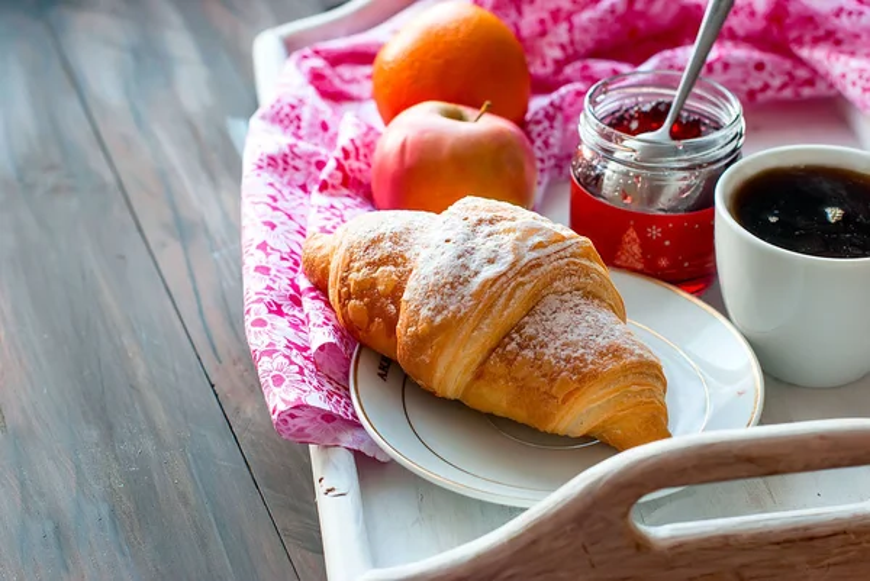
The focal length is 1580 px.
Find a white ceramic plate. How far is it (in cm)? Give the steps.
Location: (557, 460)
Opposite edges: (383, 448), (754, 358)
Size in pixels = √((754 − 383)² + (448 − 358)²) = 382 px
Real size ≈ 15.1 cm
Depth = focal length × real size ÷ size in pixels = 1580 × 15.1 ÷ 382 = 62.5 cm
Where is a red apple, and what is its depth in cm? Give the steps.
Location: (451, 160)
Opposite edges: (373, 161), (534, 157)
Size in pixels = √((534 − 373)² + (161 − 157)²) = 161 px
Real size ≈ 7.5 cm
Depth = focal length × real size ÷ size in pixels = 1580 × 7.5 ÷ 161 = 73.6 cm
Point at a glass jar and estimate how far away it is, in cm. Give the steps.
Location: (653, 184)
Opposite edges: (650, 274), (656, 71)
Size in pixels = √((656 − 650)² + (274 − 71)²) = 203 px
Real size ≈ 9.0 cm
Depth = focal length × real size ÷ size in pixels = 1580 × 9.0 ÷ 203 = 70.0 cm
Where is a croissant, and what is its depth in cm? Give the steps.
Location: (495, 318)
Opposite edges: (315, 233), (663, 399)
Size in pixels = √((663 − 315)² + (399 − 233)²) = 386 px
Real size ≈ 14.8 cm
Depth = focal length × real size ÷ size in pixels = 1580 × 14.8 ÷ 386 = 60.6 cm
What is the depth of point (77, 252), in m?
0.853
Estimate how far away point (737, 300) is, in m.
0.652
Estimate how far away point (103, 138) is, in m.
0.958
